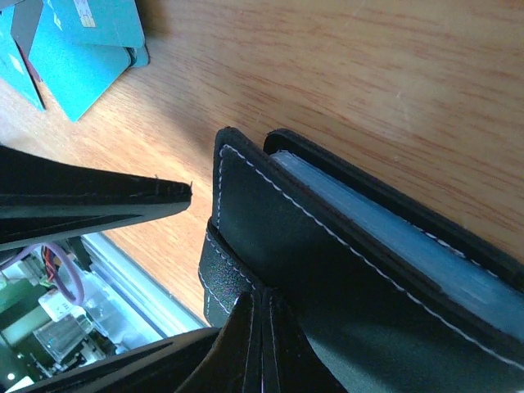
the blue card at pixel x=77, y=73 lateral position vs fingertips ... Left 7.5 centimetres.
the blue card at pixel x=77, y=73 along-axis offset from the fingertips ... 6.6 centimetres.
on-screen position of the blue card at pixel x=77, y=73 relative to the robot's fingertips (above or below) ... Above.
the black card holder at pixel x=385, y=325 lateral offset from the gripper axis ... Right 2.5 centimetres.
